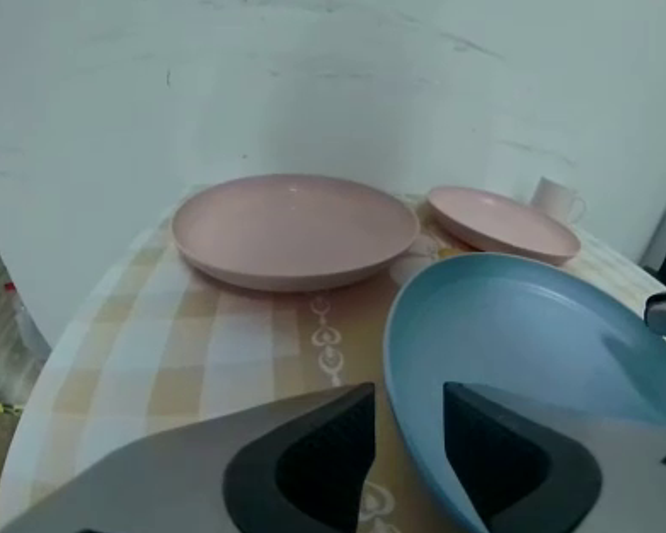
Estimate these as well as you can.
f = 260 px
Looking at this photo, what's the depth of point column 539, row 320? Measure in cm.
14.9 cm

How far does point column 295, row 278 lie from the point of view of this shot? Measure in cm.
17.2 cm

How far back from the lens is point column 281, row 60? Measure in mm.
324 mm

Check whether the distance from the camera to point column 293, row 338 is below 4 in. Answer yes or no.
No

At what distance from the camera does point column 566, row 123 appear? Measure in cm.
37.5 cm

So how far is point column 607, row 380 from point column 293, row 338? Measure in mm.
223 mm

